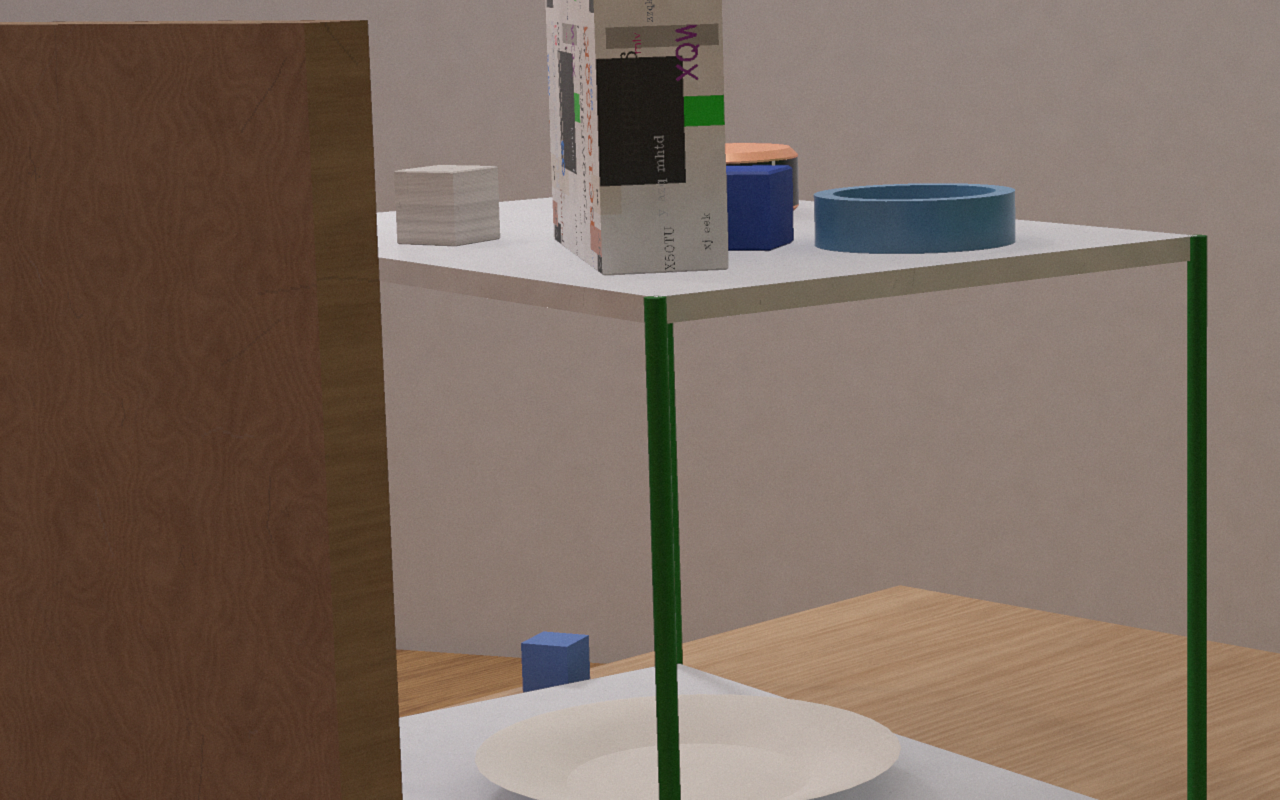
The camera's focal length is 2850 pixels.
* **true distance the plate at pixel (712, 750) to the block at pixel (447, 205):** 0.3m
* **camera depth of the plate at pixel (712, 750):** 1.5m
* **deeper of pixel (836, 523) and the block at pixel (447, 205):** Pixel (836, 523)
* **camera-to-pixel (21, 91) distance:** 0.8m
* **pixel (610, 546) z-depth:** 4.4m
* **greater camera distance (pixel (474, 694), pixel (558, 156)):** Pixel (474, 694)
